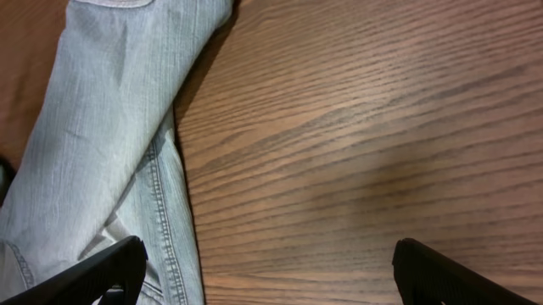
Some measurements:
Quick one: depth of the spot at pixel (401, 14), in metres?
Its depth is about 0.183 metres.

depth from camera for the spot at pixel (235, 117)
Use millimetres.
Estimated at 232 millimetres.

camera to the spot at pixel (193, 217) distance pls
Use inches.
Looks like 9.9 inches.

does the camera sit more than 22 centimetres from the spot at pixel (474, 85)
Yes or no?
No.

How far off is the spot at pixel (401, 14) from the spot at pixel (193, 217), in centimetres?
It comes to 23.0 centimetres.

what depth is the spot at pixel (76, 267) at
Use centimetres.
6.8 centimetres.

